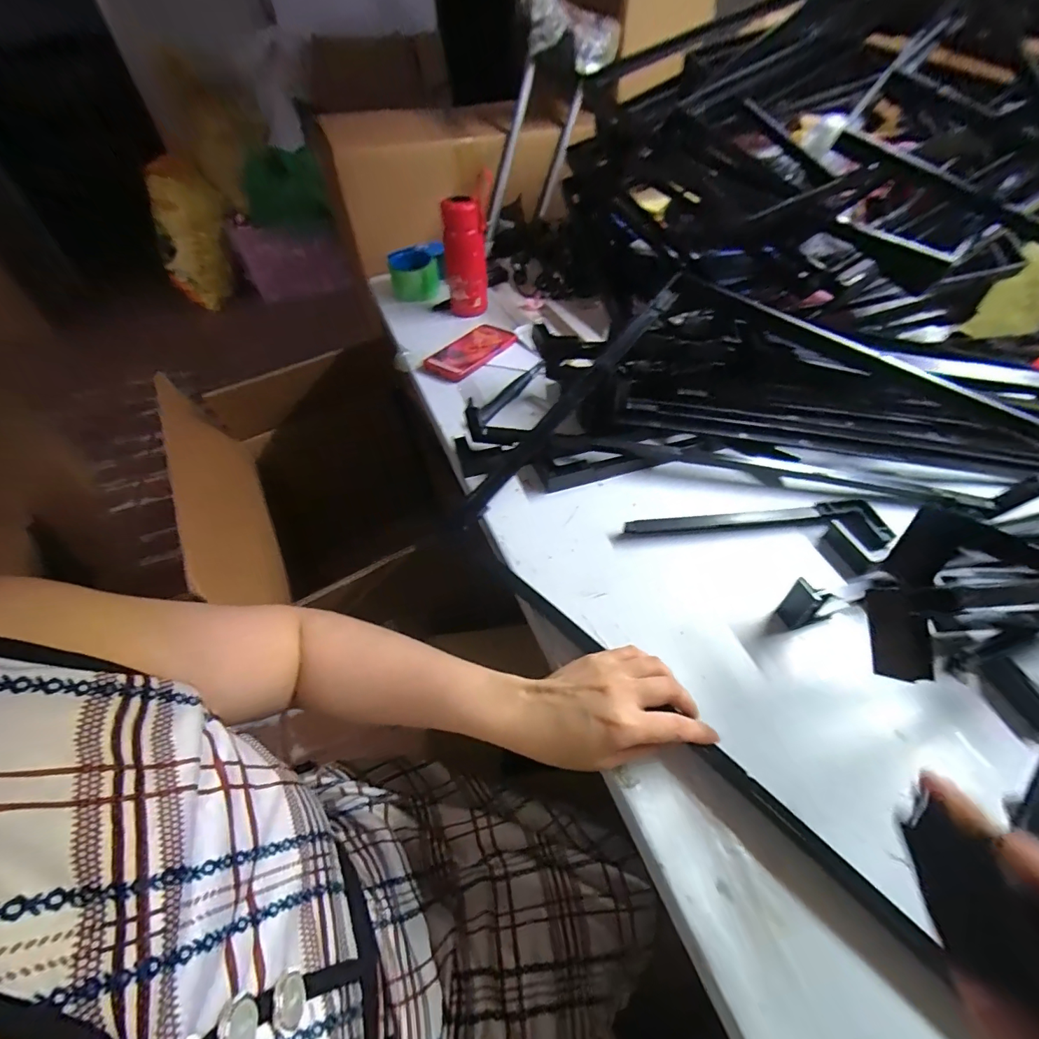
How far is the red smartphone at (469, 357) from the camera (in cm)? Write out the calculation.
Edges: (432, 376), (506, 330)
Real span across the view ≈ 14.8 cm
Span in pixels = √((506 − 432)² + (376 − 330)²) = 87 px
Focal length ≈ 440 px
Depth = focal length × real span / span in pixels = 440 × 14.8 / 87 = 74.9 cm
